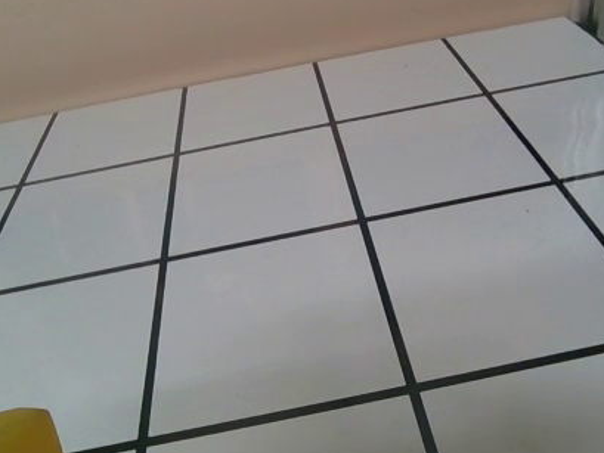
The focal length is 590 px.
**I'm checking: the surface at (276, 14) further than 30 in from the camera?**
No.

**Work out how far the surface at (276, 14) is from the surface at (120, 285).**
Around 10 in.

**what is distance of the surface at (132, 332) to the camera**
Around 10 in.

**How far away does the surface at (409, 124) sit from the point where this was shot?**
Around 14 in.

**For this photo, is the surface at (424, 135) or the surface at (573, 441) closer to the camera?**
The surface at (573, 441).

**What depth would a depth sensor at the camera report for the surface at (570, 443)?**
Around 7 in.

